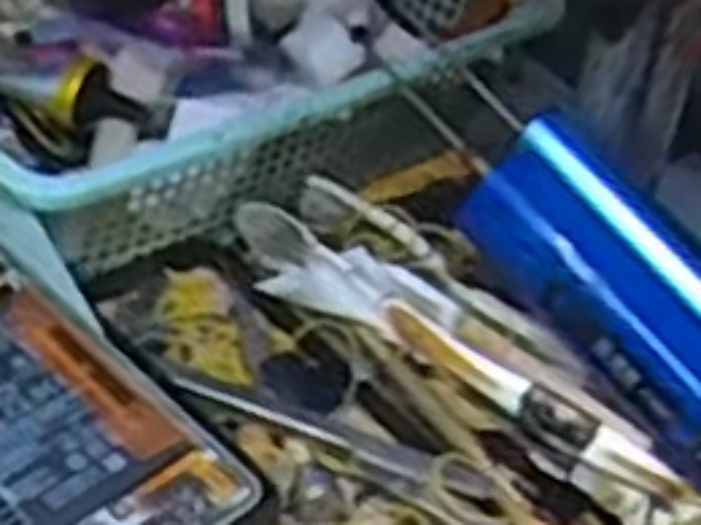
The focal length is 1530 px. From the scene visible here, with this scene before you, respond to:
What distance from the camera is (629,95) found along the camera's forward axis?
54.6 cm

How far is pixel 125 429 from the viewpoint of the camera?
443 millimetres

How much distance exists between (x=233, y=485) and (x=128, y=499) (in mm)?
30

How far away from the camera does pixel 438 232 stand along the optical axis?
57.8 centimetres

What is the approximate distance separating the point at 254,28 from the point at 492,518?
25.3 cm

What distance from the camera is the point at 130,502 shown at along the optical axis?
0.427 meters

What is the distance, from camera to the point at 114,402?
44.9cm

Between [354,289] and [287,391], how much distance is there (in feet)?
0.151

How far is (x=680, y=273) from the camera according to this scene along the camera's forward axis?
0.533 meters

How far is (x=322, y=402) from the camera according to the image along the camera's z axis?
0.526 meters

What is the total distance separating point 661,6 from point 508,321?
0.119m

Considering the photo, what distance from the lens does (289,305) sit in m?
0.538

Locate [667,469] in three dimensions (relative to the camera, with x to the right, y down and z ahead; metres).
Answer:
(0.101, 0.067, 0.516)

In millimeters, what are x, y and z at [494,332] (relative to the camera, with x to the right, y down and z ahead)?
(50, 25, 560)

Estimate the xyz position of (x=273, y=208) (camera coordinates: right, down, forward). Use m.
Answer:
(-0.028, -0.020, 0.559)

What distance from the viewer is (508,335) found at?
559mm
